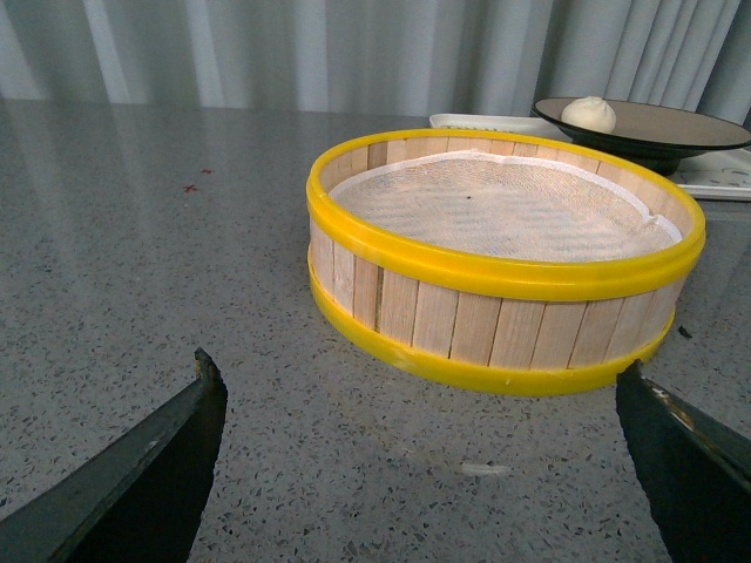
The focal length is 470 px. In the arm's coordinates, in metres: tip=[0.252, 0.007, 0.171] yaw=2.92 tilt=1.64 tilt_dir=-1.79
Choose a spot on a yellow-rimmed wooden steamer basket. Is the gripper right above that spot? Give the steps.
Yellow-rimmed wooden steamer basket: at (462, 319)
Spot straight below the gripper: below the picture
Offset right in the picture: about 0.028 m
Offset up in the picture: about 0.088 m
Picture right, in the arm's axes = (cos(yaw), sin(yaw)) = (cos(2.92), sin(2.92)) = (-0.976, 0.220)
Picture up, in the arm's axes = (-sin(yaw), cos(yaw)) = (-0.220, -0.976)
Move = offset right * picture right + offset up * picture up = 0.028 * (-0.976, 0.220) + 0.088 * (-0.220, -0.976) = (-0.047, -0.080) m
New position = tip + move = (0.252, 0.007) + (-0.047, -0.080) = (0.205, -0.073) m
Length of the move = sqrt((-0.047)^2 + (-0.080)^2) = 0.093 m
Lined up (within 0.02 m)? 0.093 >= 0.02, so no
